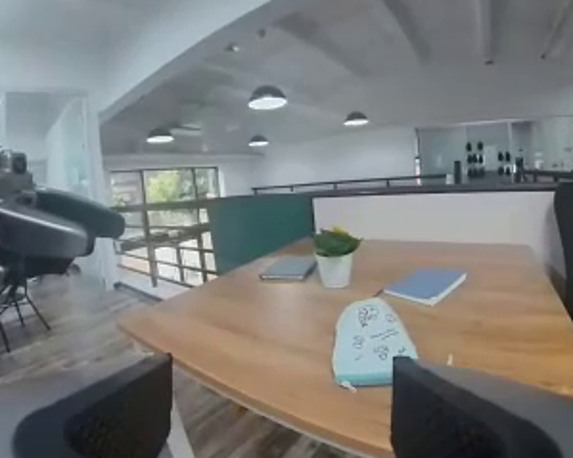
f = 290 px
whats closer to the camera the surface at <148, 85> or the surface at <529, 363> The surface at <529, 363>.
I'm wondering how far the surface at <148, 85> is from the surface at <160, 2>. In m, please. 0.78 metres.
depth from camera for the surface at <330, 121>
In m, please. 6.08 metres.
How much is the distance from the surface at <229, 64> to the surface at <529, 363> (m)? 5.07 metres.
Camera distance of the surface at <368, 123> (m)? 5.87 metres.
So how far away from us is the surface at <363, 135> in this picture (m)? 5.95 metres.
